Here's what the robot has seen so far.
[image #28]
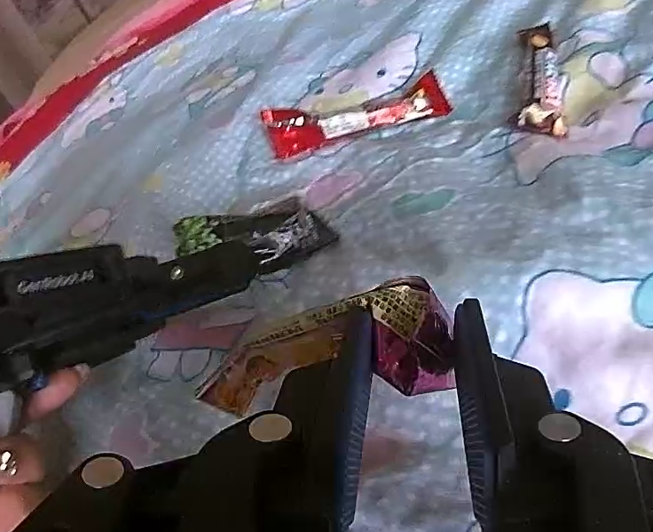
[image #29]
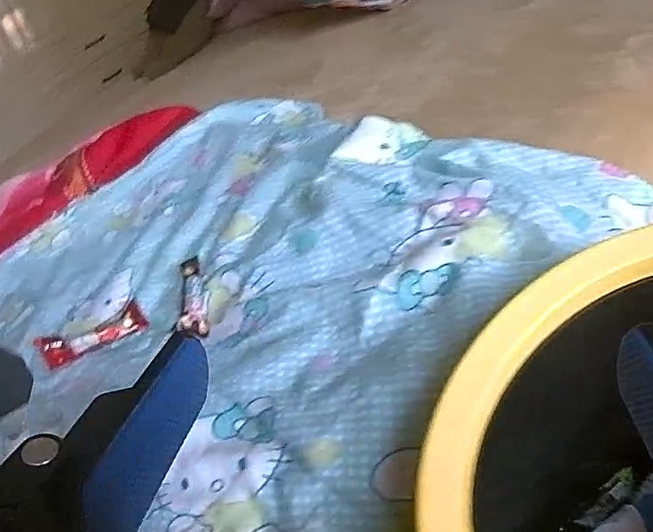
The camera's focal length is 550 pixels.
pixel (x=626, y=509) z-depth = 0.339 metres
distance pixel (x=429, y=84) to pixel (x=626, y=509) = 0.524 metres
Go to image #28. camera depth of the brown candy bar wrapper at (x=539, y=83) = 0.252 metres
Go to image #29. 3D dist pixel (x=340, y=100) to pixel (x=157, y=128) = 0.297 metres
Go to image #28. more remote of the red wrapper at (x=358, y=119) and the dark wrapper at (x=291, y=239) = the red wrapper
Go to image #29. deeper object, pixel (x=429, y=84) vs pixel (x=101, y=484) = pixel (x=429, y=84)
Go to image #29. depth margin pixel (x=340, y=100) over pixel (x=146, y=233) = 0.146 metres
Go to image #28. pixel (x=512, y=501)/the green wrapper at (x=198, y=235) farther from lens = the green wrapper at (x=198, y=235)
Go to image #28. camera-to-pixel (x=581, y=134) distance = 0.237 metres
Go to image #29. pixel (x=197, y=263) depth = 0.460 metres
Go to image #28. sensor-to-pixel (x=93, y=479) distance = 0.073 metres
